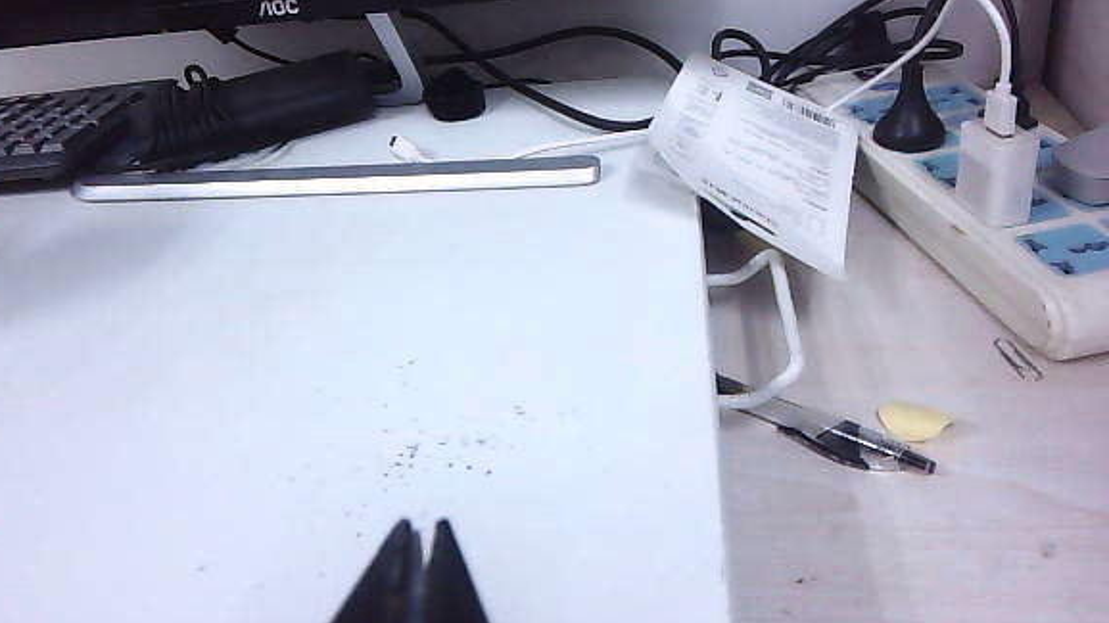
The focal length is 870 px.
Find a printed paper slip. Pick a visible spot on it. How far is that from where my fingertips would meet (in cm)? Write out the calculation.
Where the fingertips would meet: pixel (424, 534), depth: about 9.6 cm
Printed paper slip: pixel (764, 165), depth: about 42.8 cm
Forward = object depth - fingertip depth = 42.8 - 9.6 = 33.2 cm
Right of the fingertips: about 13.6 cm
Down from the fingertips: about -5.1 cm
Distance = sqrt(forward^2 + right^2 + down^2) = sqrt(33.2^2 + 13.6^2 + (-5.1)^2) = 36.2 cm
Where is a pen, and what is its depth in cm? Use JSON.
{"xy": [860, 441], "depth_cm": 33.5}
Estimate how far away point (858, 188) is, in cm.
49.4
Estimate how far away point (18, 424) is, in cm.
31.8
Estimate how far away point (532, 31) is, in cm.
61.2
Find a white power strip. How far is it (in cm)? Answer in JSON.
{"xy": [979, 250], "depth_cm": 39.1}
